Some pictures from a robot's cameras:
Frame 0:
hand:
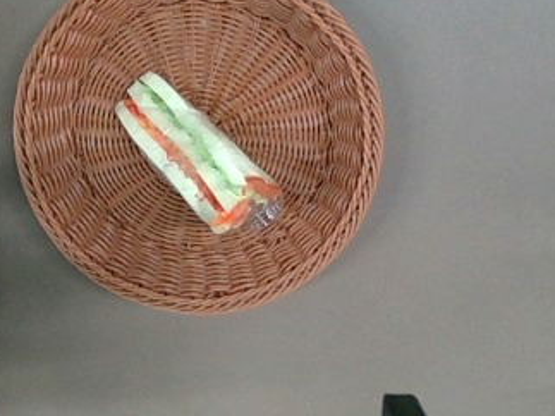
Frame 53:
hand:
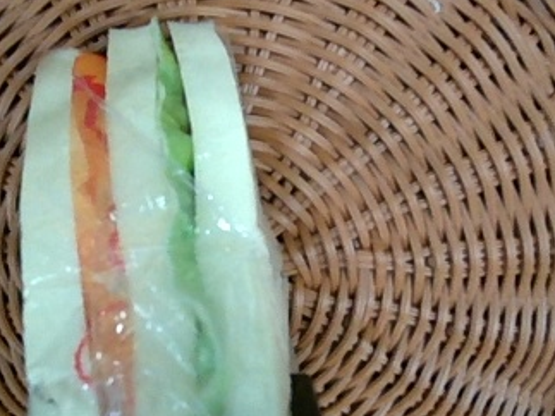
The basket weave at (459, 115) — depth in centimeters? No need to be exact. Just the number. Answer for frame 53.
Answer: 18
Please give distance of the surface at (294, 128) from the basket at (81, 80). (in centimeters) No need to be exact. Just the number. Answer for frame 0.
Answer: 18
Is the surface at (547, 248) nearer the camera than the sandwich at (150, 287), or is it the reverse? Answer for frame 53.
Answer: sandwich at (150, 287)
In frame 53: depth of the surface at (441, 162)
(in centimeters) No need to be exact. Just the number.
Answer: 18
